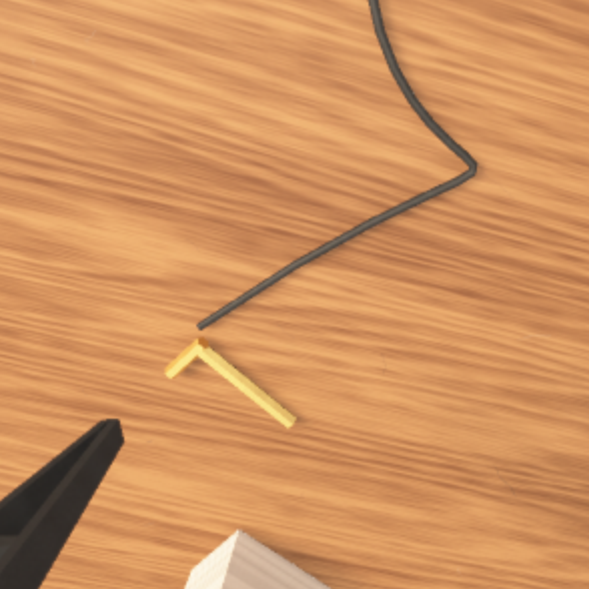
Looking through the camera, the hex key at pixel x=231, y=375 is about 19.9 centimeters away.
The image puts point x=271, y=575 at a depth of 23.7 centimeters.
The camera sees point x=45, y=259 at a depth of 19.4 centimeters.
